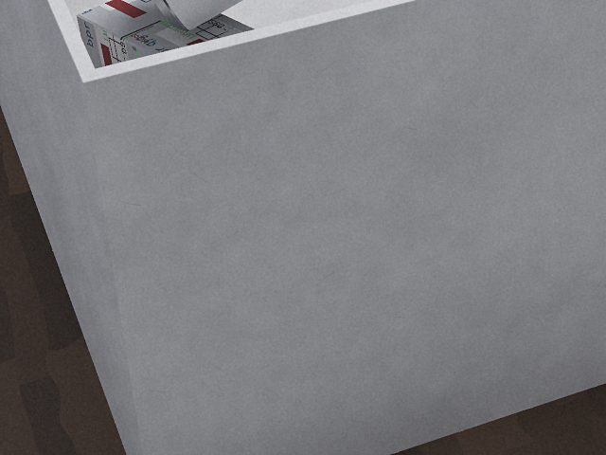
**How far off is point [58, 250] from whoever took this picture, in cm? Roughly is fine.**
61 cm from the camera.

**What depth would a depth sensor at the camera report for point [240, 354], in cm? Roughly is fine.**
It's roughly 48 cm from the lens.

**Camera-to-point [49, 46] range, in cm? Roughly is fine.**
Estimated at 43 cm.

**For this image, is the camera closer to point [239, 11] or not, when compared with point [446, 263]? Answer yes or no.**
No.

**Guess how far point [90, 309] is from the lens. Measure in cm. Roughly is fine.**
Estimated at 54 cm.

**Checking: how far is point [239, 11] from point [49, 46], in cm? Roughly is fine.**
Straight line: 33 cm.

**Find the depth of point [265, 275]. Measure in cm. Roughly is fine.**
Its depth is about 46 cm.

